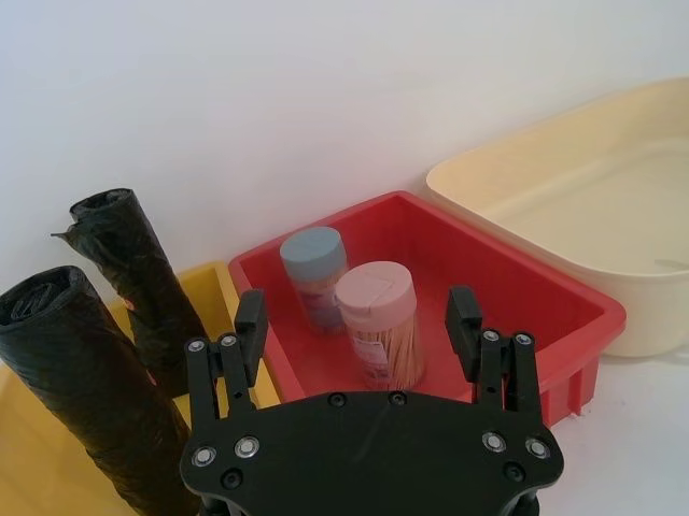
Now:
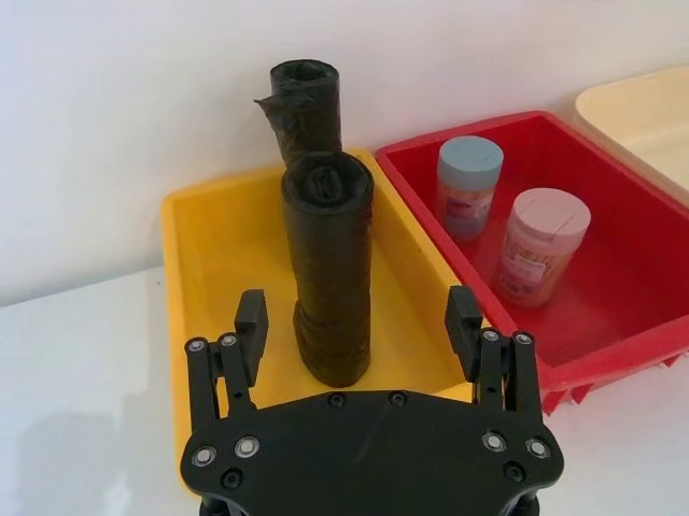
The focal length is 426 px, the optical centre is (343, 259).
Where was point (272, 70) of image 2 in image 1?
[76, 204]
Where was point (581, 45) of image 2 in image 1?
[416, 128]
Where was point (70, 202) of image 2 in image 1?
out of view
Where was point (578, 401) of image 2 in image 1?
hidden
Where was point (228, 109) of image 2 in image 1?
[60, 247]
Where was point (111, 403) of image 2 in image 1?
out of view
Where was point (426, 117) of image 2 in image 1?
[279, 219]
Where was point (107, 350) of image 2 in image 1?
out of view
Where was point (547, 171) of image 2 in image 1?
[418, 246]
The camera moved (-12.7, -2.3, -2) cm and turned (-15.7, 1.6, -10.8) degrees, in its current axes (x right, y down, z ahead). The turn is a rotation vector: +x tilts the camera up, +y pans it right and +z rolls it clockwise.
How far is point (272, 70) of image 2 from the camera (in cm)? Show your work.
Match in image 1: (76, 204)
Lens distortion: small
Without the rotation = (76, 204) rotated by (15.7, -1.6, 10.8) degrees = (61, 18)
Disparity in x = 61 − 272 = -211 px
Pixels from centre = 61 − 343 = -282 px
Depth = (focal length × move right − pixels from centre × move ahead) / disparity = (426 × (-12.7) − (-282) × (-2)) / (-211) = (-5410.2 − 564) / (-211) = -5974.2 / (-211) = 28.3 cm
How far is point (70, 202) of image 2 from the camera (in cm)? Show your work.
Match in image 1: out of view, so can't triangulate
Depth ≈ 33.1 cm
